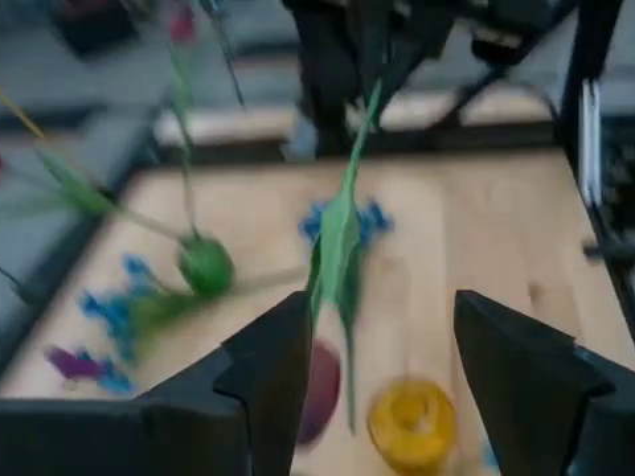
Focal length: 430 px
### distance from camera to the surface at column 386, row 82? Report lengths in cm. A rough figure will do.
The depth of the surface at column 386, row 82 is 29 cm.

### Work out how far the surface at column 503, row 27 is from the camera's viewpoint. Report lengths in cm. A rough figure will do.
In this image, the depth of the surface at column 503, row 27 is roughly 28 cm.

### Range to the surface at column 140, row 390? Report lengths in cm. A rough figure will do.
The camera is separated from the surface at column 140, row 390 by 50 cm.

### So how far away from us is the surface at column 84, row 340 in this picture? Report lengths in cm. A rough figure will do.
The distance between the lens and the surface at column 84, row 340 is 56 cm.

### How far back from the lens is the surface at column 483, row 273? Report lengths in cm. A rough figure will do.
The surface at column 483, row 273 appears at a camera distance of 51 cm.

